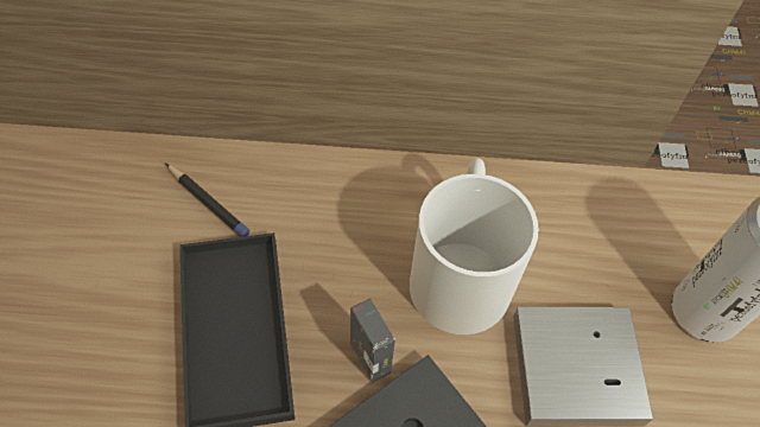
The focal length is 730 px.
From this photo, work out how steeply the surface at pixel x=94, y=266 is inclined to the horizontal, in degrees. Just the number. 0
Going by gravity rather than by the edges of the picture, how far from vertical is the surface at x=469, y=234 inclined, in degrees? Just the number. 0
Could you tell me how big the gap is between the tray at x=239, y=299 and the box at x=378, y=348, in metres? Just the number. 0.046
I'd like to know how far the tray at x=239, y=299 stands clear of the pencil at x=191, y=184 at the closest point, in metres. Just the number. 0.005
